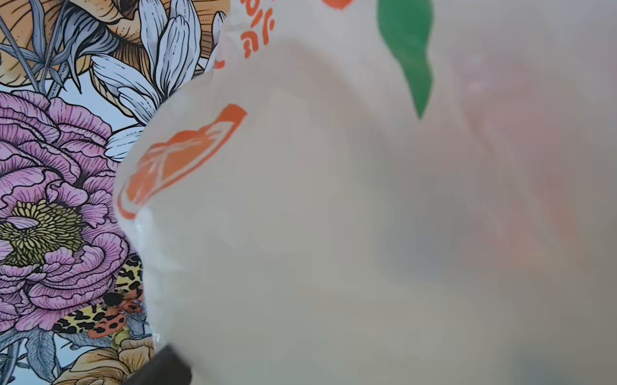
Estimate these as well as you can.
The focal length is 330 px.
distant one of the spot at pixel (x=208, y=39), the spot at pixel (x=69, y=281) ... the spot at pixel (x=69, y=281)
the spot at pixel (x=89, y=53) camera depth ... 41.0 cm
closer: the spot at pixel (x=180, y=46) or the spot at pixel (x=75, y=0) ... the spot at pixel (x=75, y=0)
